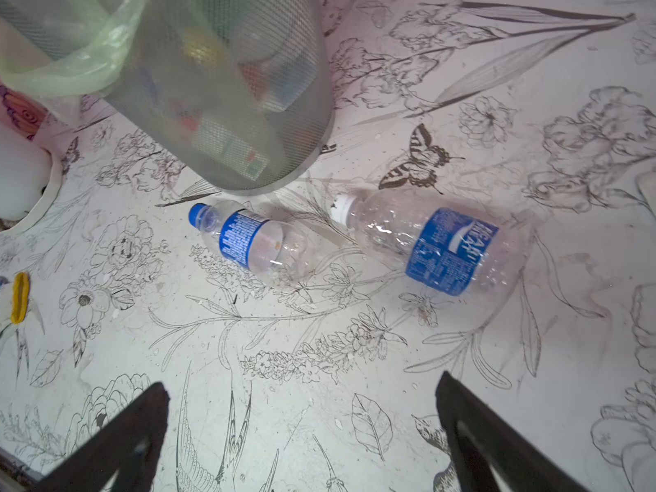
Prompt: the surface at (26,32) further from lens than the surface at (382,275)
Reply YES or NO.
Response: NO

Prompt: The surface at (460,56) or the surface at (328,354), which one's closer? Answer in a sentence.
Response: It's the surface at (328,354).

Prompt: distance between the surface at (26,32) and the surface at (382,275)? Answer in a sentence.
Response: It comes to 12.4 inches.

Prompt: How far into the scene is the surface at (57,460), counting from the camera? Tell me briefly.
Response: About 11.7 inches.

